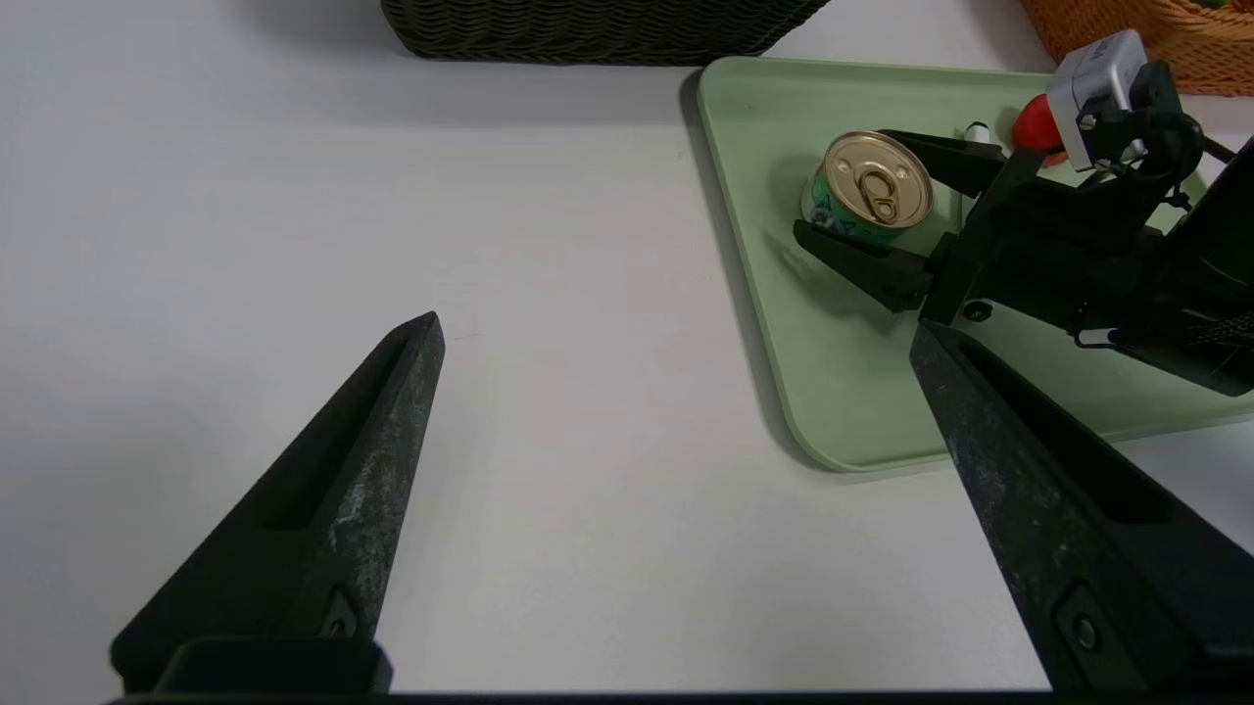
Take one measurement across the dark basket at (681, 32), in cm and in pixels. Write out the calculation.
Real span ≈ 22.6 cm
Endpoints: (397, 32), (786, 32)
Span in the image = 786 − 397 = 389 px
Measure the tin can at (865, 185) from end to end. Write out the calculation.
Real span ≈ 6.8 cm
Endpoints: (817, 167), (930, 209)
Span in the image = √((930 − 817)² + (209 − 167)²) = 121 px
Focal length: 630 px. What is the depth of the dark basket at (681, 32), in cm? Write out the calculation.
Depth = focal length × real span ÷ span in the image = 630 × 22.6 ÷ 389 = 36.6 cm
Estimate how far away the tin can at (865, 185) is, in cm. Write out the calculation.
Depth = focal length × real span ÷ span in the image = 630 × 6.8 ÷ 121 = 35.4 cm
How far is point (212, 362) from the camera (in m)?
0.267
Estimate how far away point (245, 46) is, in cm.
33.7
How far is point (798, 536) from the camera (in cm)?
29.4
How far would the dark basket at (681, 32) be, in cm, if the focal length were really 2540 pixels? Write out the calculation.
Depth = focal length × real span ÷ span in the image = 2540 × 22.6 ÷ 389 = 147.6 cm
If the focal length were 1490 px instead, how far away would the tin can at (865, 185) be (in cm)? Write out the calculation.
Depth = focal length × real span ÷ span in the image = 1490 × 6.8 ÷ 121 = 83.7 cm
